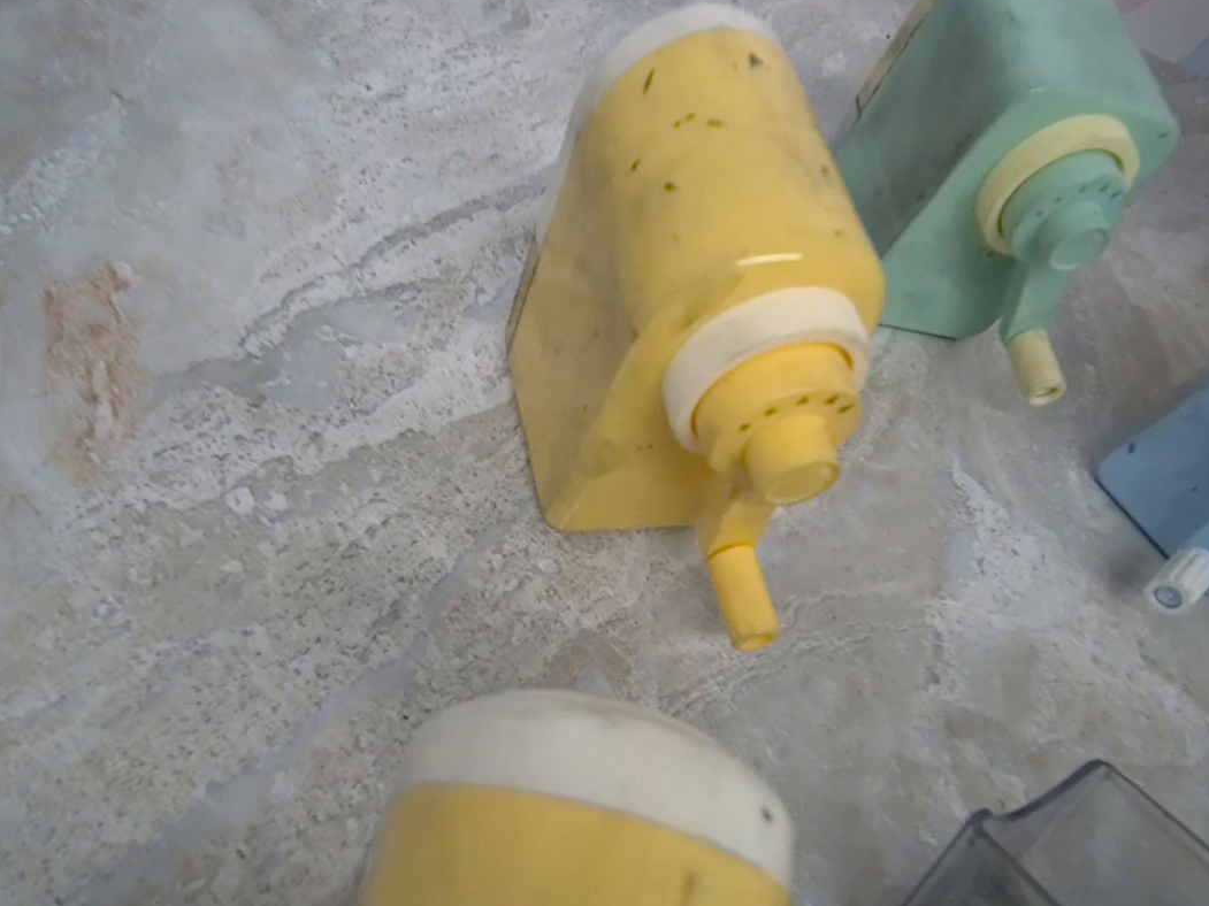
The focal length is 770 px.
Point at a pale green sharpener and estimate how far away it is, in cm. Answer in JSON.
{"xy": [1015, 125], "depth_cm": 19.0}
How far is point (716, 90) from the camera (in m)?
0.129
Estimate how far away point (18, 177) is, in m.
0.189
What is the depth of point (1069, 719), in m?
0.201
